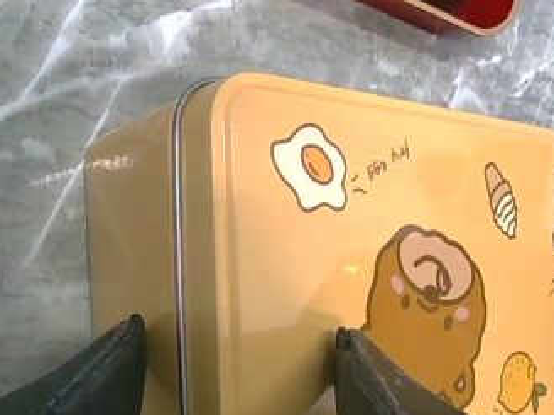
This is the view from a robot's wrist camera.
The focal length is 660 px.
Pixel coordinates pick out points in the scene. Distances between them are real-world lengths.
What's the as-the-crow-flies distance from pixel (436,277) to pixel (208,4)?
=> 11.0 centimetres
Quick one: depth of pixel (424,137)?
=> 17.4 centimetres
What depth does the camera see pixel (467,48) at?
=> 28.8 centimetres
